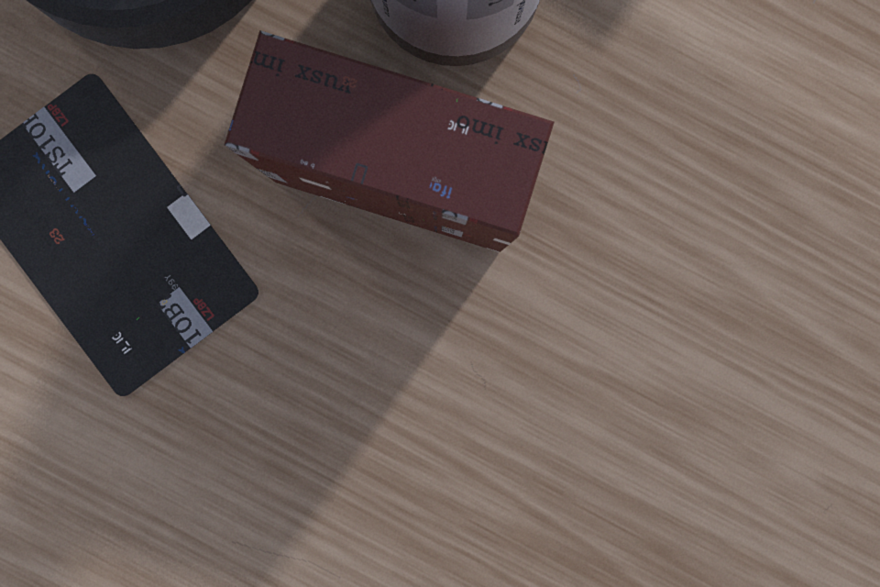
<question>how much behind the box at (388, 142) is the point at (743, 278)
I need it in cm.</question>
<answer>8.7</answer>
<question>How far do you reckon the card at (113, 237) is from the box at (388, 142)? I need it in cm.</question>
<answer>12.4</answer>
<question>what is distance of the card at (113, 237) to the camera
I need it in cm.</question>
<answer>35.7</answer>
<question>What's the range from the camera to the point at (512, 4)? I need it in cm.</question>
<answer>29.8</answer>
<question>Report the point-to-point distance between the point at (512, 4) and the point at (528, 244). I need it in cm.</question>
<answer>8.4</answer>
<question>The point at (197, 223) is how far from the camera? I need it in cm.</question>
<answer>35.7</answer>
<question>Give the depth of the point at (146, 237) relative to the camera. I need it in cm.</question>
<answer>35.7</answer>
